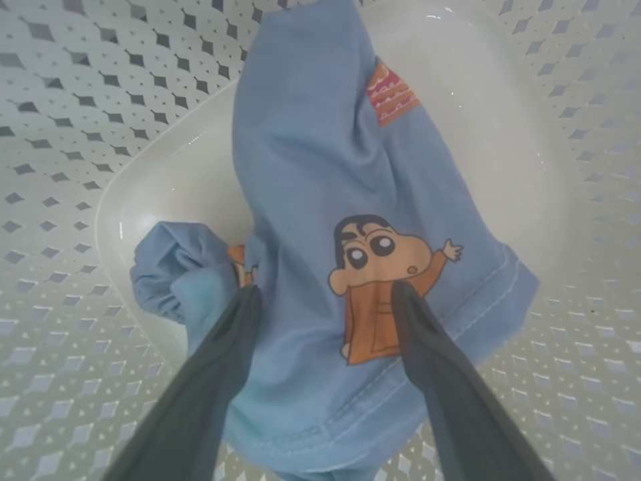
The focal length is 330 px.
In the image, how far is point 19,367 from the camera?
125 mm

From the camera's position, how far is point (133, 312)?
0.183 m

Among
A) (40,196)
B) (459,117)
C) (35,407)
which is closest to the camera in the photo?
(35,407)

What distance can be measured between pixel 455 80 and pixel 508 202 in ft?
0.298

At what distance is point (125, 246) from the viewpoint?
0.199 m

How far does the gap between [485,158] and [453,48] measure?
0.251ft

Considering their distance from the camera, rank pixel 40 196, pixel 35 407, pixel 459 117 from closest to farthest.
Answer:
pixel 35 407 → pixel 40 196 → pixel 459 117

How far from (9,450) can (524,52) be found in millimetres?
296

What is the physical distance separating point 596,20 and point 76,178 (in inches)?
10.32

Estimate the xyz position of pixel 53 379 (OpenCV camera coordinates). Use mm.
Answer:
(-110, 57, 132)

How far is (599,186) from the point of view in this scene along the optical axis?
0.526 feet

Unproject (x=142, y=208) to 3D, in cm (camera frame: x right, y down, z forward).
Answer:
(-11.2, -2.0, 21.1)

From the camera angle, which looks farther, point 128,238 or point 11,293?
point 128,238

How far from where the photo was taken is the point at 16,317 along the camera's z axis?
134mm

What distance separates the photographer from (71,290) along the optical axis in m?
0.160

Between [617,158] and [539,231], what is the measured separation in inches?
2.14

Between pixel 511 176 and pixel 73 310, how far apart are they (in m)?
0.263

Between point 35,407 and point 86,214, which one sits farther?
point 86,214

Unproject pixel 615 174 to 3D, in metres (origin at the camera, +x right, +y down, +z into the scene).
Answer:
(0.147, -0.033, 0.151)

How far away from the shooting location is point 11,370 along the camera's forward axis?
0.123 m

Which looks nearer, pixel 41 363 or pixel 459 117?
pixel 41 363

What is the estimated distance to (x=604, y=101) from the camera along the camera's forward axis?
0.147 m

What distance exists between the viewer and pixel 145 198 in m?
0.212
